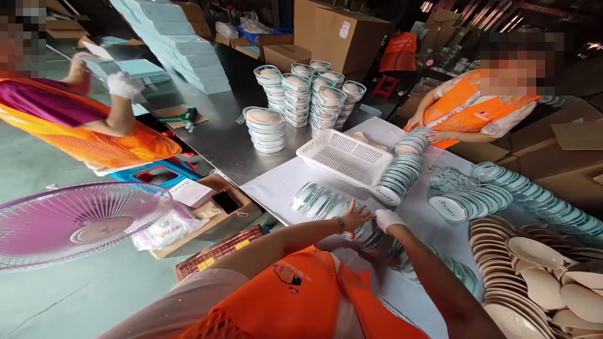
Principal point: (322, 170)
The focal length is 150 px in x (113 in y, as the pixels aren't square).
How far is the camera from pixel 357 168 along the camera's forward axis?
0.811 m

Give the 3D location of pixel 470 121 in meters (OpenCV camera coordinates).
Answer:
(0.820, -0.363, 0.832)

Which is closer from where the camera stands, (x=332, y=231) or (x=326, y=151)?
(x=332, y=231)

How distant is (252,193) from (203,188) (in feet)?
1.288

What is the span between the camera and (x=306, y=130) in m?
1.063

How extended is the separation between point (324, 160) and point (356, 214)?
1.424ft

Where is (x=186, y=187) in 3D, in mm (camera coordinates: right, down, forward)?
(-769, 125, 834)

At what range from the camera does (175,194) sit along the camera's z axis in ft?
2.707

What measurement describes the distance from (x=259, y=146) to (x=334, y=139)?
40.1 centimetres

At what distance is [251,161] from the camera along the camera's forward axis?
2.499 ft

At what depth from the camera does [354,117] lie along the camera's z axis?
4.035 ft

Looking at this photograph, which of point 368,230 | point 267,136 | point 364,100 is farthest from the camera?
point 364,100

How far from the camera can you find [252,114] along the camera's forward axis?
0.620m

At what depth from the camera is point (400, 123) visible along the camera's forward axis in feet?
7.947

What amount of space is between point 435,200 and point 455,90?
2.693ft

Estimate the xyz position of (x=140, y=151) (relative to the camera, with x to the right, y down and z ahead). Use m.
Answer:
(-1.117, -0.155, 0.911)

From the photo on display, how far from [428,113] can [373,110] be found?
0.540 metres

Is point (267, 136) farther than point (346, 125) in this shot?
No

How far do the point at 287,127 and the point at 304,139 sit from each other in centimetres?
15.5

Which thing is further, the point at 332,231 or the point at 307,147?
the point at 307,147

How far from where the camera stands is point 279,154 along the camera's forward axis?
0.872m

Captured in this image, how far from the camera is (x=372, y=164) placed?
827 millimetres

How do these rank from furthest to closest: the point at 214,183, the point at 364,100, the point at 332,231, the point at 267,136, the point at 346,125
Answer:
the point at 364,100 → the point at 346,125 → the point at 214,183 → the point at 267,136 → the point at 332,231
